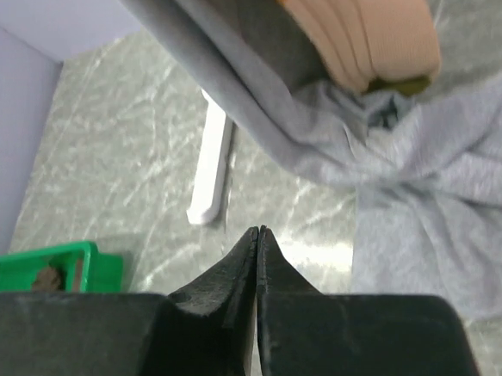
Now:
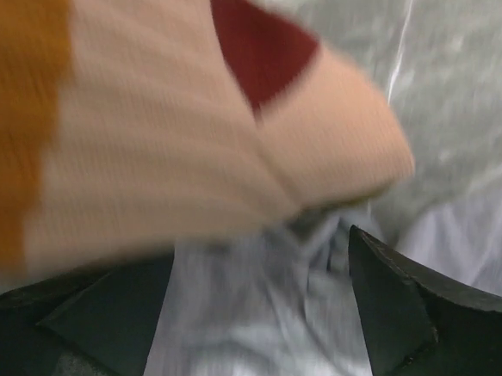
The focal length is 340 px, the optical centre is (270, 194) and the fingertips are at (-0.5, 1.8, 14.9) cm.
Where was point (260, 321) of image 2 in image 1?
[338, 141]
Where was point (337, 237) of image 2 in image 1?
[393, 106]
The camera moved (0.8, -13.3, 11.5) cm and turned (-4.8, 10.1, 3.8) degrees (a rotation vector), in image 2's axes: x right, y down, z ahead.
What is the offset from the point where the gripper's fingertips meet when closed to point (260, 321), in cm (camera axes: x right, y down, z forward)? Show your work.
In image 1: (338, 141)
Lens distortion: small
Without the rotation = (338, 141) rotated by (4.8, -10.1, -3.8) degrees = (273, 110)
Parallax in y = 110 - 321 = -211 px
Pixels from centre = 110 - 194 = -84 px
Depth = (focal length × move down - pixels from centre × move ahead) / parallax = (340 × (-13.3) - (-84) × 11.5) / (-211) = (-4522 - (-966)) / (-211) = -3556 / (-211) = 16.9 cm
Right of the camera = (x - centre x) × depth / focal length = (260 - 270) × 16.9 / 340 = -0.5 cm
Down from the camera = (y - centre y) × depth / focal length = (321 - 194) × 16.9 / 340 = 6.3 cm
From the fingertips = (right, down, depth) - fingertips = (-0.5, 6.3, 16.9) - (-0.5, 1.8, 14.9) = (0.0, 4.5, 2.0) cm
If I closed now, would that point be between the fingertips? no
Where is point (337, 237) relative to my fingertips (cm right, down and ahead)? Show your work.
In image 1: (393, 106)
Lens distortion: small
Without the rotation = (393, 106) rotated by (4.8, -10.1, -3.8) degrees = (324, 74)
Parallax in y = 74 - 237 = -163 px
Pixels from centre = 74 - 194 = -120 px
Depth = (focal length × move down - pixels from centre × move ahead) / parallax = (340 × (-13.3) - (-120) × 11.5) / (-163) = (-4522 - (-1380)) / (-163) = -3142 / (-163) = 19.3 cm
Right of the camera = (x - centre x) × depth / focal length = (337 - 270) × 19.3 / 340 = 3.8 cm
Down from the camera = (y - centre y) × depth / focal length = (237 - 194) × 19.3 / 340 = 2.4 cm
From the fingertips = (right, down, depth) - fingertips = (3.8, 2.4, 19.3) - (-0.5, 1.8, 14.9) = (4.3, 0.6, 4.4) cm
If I closed now, would that point be between the fingertips? no
